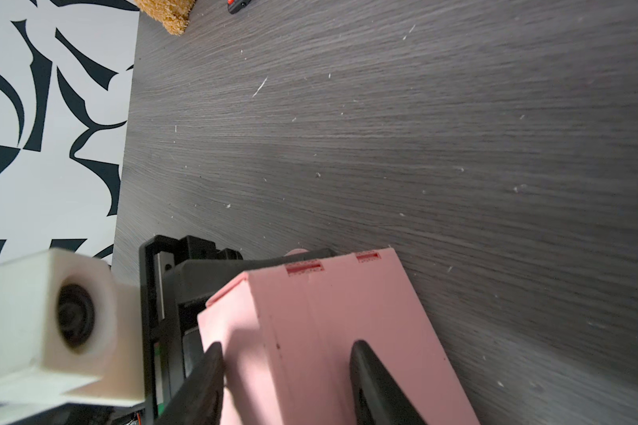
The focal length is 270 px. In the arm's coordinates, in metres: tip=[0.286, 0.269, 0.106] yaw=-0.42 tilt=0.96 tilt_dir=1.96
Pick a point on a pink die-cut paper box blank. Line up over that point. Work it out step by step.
Pink die-cut paper box blank: at (337, 311)
Going straight down, the gripper lands at: (286, 354)
Error right in the image ~ 0.010 m
Error up in the image ~ 0.012 m
Image right, in the arm's axes = (cos(yaw), sin(yaw)) = (cos(-0.42), sin(-0.42)) = (0.913, -0.408)
Image up, in the arm's axes = (-sin(yaw), cos(yaw)) = (0.408, 0.913)
Move = error right * image right + error up * image up = 0.010 * (0.913, -0.408) + 0.012 * (0.408, 0.913) = (0.014, 0.007) m
New position = tip + move = (0.286, 0.269) + (0.014, 0.007) = (0.300, 0.276) m
Distance to move = sqrt(0.014**2 + 0.007**2) = 0.016 m
Already lined up (within 0.02 m)? 0.016 < 0.02, so yes
